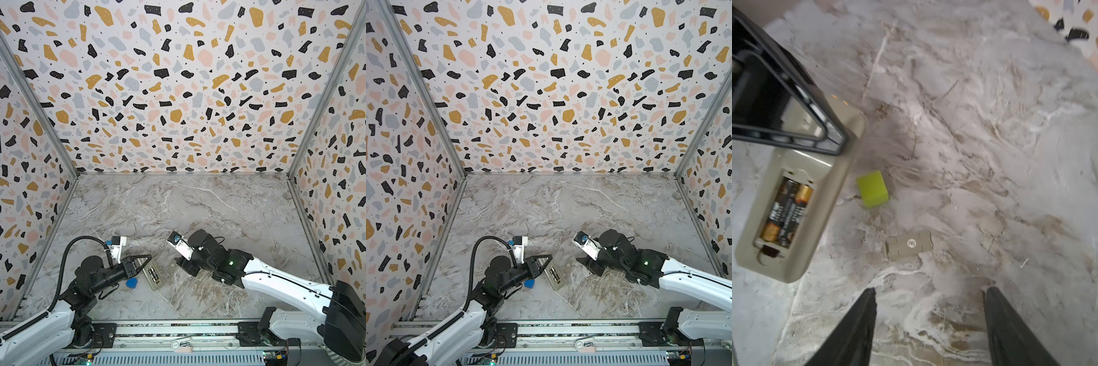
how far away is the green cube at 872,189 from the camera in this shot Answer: 9.8 inches or so.
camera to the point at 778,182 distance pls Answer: Roughly 5.8 inches.
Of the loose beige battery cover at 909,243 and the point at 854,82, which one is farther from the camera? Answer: I'd go with the point at 854,82.
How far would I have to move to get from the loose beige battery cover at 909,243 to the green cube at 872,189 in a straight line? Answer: That's roughly 3.0 inches.
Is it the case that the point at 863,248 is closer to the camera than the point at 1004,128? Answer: yes
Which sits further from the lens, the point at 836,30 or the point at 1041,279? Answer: The point at 836,30 is farther.
